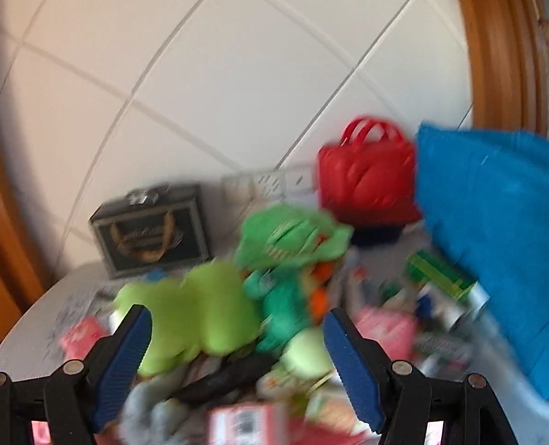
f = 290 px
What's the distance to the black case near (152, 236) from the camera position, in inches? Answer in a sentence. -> Looking through the camera, the black case near (152, 236) is about 24.6 inches away.
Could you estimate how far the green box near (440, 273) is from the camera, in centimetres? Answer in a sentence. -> The distance between the lens and the green box near (440, 273) is 48.6 centimetres.
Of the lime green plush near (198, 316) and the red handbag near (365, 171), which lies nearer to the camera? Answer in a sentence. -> Between the lime green plush near (198, 316) and the red handbag near (365, 171), the one that comes first in depth is the lime green plush.
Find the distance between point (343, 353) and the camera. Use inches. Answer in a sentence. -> Measured from the camera, point (343, 353) is 3.7 inches away.
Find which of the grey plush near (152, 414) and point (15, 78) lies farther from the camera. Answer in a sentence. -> In terms of distance to the camera, between the grey plush near (152, 414) and point (15, 78) the larger belongs to point (15, 78).
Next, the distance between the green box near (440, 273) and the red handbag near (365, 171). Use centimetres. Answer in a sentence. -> The red handbag near (365, 171) lies at a distance from the green box near (440, 273) of about 28.6 centimetres.
